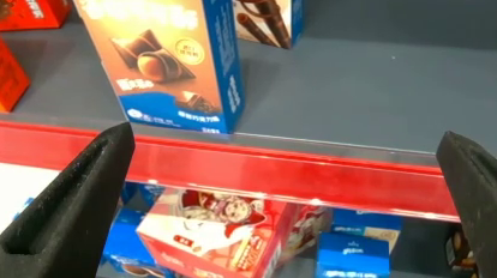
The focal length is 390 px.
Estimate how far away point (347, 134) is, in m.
0.28
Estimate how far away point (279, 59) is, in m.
0.34
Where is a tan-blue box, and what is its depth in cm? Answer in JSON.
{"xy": [165, 31], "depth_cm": 22.4}
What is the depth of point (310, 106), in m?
0.30
